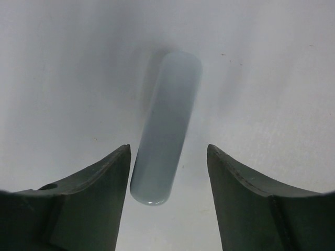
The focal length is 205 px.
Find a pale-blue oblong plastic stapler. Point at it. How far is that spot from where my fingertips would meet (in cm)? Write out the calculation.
Where the fingertips would meet: pixel (167, 145), depth ≈ 14.9 cm
Pale-blue oblong plastic stapler: pixel (167, 125), depth ≈ 14.3 cm
Forward = object depth − fingertip depth = 14.3 − 14.9 = -0.6 cm
Right of the fingertips ≈ 0.0 cm
Down from the fingertips ≈ -1.4 cm
Distance = √(forward² + right² + down²) = √((-0.6)² + 0.0² + (-1.4)²) = 1.5 cm
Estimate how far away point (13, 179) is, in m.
0.205
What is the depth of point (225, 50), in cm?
16.4
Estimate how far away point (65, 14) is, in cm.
17.7
